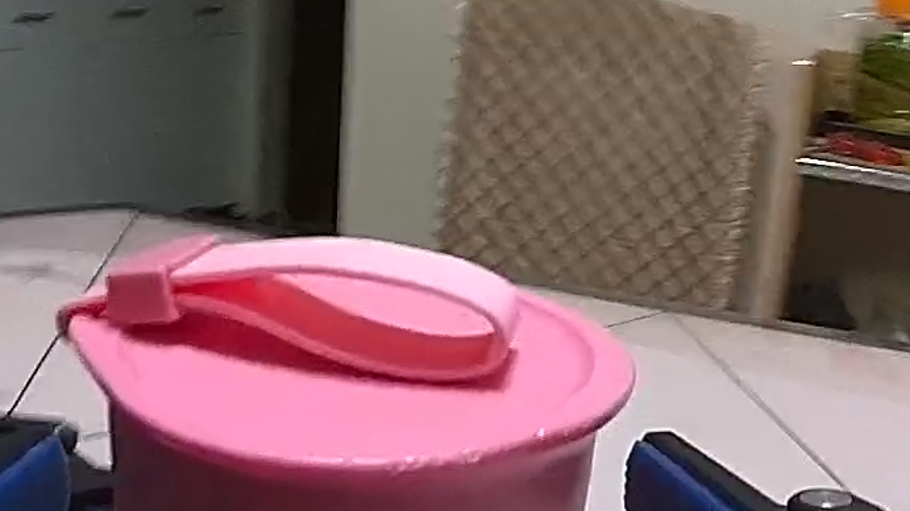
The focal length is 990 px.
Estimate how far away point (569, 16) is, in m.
1.228
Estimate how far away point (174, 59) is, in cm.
297.8
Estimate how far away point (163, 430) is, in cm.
12.8
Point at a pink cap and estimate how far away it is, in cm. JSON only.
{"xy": [350, 428], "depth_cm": 12.8}
